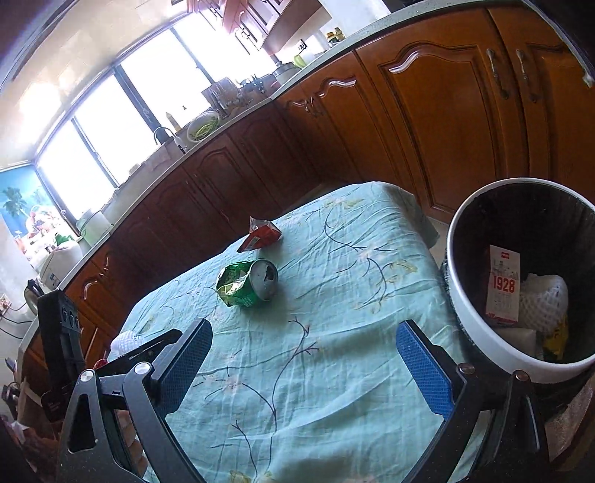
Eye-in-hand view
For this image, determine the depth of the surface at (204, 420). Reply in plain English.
The depth of the surface at (204, 420) is 18 cm.
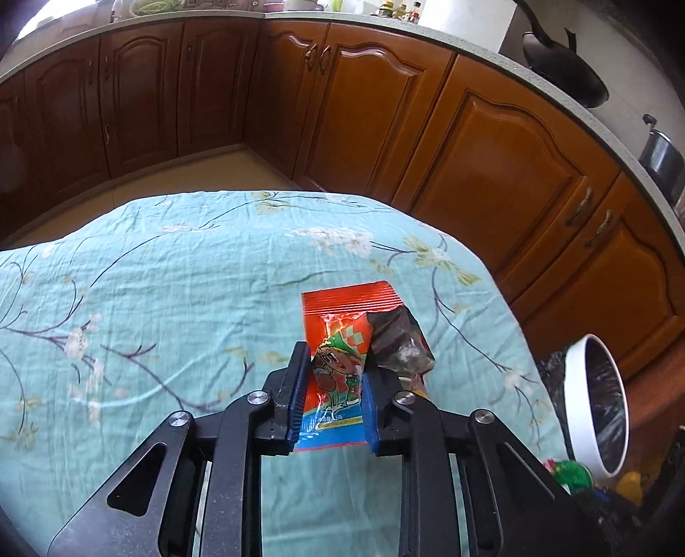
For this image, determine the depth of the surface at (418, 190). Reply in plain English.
The depth of the surface at (418, 190) is 65 cm.
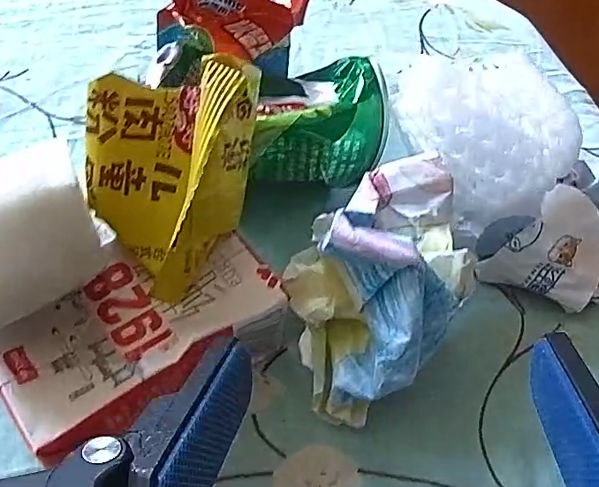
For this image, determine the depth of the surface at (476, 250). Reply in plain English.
The depth of the surface at (476, 250) is 18 cm.
